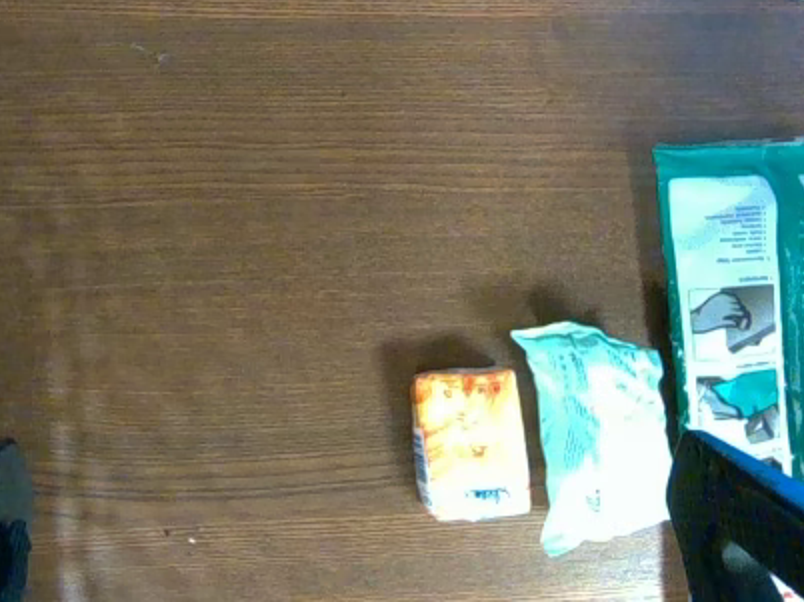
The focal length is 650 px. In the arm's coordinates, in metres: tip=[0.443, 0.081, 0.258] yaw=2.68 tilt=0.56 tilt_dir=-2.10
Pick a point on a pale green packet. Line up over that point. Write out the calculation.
Pale green packet: at (773, 205)
Where the gripper would land: (330, 351)
Gap right in the image ~ 0.247 m
Gap up in the image ~ 0.084 m
Image right, in the arm's axes = (cos(yaw), sin(yaw)) = (cos(2.68), sin(2.68)) = (-0.895, 0.445)
Image up, in the arm's axes = (-sin(yaw), cos(yaw)) = (-0.445, -0.895)
Move = gap right * image right + gap up * image up = 0.247 * (-0.895, 0.445) + 0.084 * (-0.445, -0.895) = (-0.258, 0.035) m
Target = tip + move = (0.443, 0.081) + (-0.258, 0.035) = (0.185, 0.116) m
Length of the move = sqrt((-0.258)**2 + 0.035**2) = 0.260 m
Already lined up (within 0.02 m)? 0.260 >= 0.02, so no
